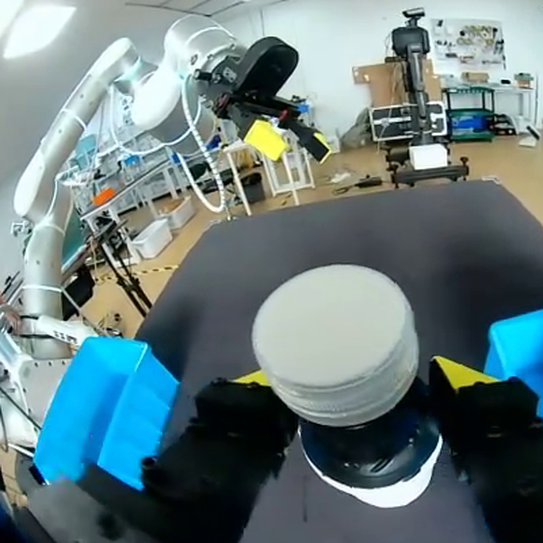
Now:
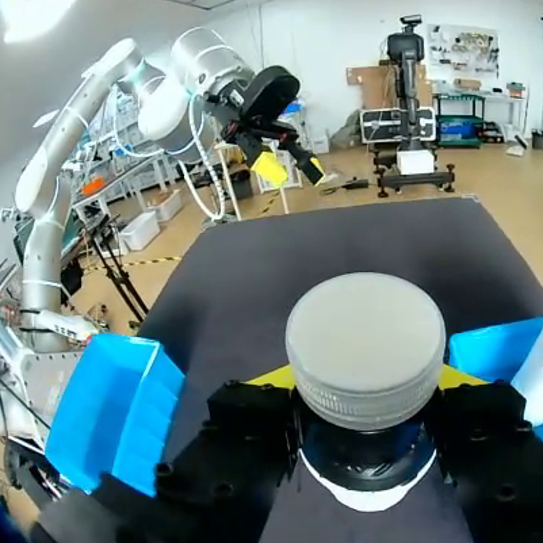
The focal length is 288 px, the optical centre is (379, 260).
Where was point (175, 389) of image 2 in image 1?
[167, 397]
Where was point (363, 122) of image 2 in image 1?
[373, 120]
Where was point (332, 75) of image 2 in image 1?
[338, 75]
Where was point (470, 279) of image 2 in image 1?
[500, 263]
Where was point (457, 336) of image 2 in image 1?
[497, 325]
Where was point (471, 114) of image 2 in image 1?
[481, 107]
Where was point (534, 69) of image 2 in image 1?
[540, 59]
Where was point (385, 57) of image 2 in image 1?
[390, 53]
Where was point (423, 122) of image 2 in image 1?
[433, 117]
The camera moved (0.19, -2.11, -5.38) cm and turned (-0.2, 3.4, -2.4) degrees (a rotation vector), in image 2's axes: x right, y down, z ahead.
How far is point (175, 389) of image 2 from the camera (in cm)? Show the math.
Match in image 1: (167, 397)
Lens distortion: too large to triangulate
Depth ≈ 27.0 cm
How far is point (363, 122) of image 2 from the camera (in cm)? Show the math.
Match in image 1: (373, 120)
Lens distortion: too large to triangulate
Depth ≈ 330.1 cm
